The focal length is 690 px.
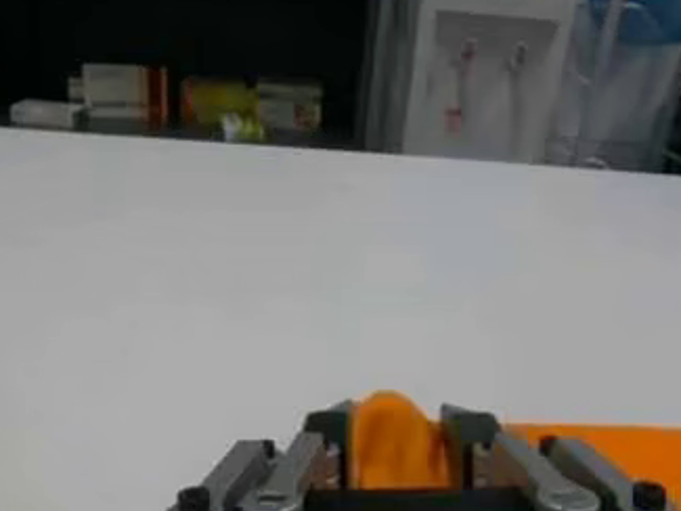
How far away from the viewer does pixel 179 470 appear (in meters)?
0.199

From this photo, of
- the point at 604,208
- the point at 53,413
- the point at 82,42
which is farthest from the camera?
the point at 82,42

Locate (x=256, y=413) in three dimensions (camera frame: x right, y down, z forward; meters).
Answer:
(-0.027, 0.051, 0.222)

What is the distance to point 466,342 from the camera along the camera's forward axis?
26.5 cm

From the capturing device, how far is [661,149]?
175.8 cm

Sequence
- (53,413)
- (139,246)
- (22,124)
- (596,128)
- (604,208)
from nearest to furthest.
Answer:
1. (53,413)
2. (139,246)
3. (604,208)
4. (22,124)
5. (596,128)

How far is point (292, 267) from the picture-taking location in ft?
0.997

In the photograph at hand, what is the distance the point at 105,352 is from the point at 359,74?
1451 mm

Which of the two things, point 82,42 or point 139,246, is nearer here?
point 139,246

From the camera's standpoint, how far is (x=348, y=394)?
232mm

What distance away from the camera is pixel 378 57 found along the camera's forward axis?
59.14 inches

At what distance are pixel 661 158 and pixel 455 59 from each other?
2.507 feet

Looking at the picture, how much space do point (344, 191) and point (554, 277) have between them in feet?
0.411

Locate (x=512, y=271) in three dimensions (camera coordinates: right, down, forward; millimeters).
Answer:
(80, 7, 317)

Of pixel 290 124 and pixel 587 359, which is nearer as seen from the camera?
pixel 587 359

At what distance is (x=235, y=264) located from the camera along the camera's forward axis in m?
0.302

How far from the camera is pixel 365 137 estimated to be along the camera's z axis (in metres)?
1.549

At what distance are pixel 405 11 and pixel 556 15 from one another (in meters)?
0.291

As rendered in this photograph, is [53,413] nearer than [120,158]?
Yes

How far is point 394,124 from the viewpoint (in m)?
1.438

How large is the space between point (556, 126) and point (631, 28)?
0.929 feet

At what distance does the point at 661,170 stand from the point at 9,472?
5.986 feet

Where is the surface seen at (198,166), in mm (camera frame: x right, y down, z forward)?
(-81, -51, 398)
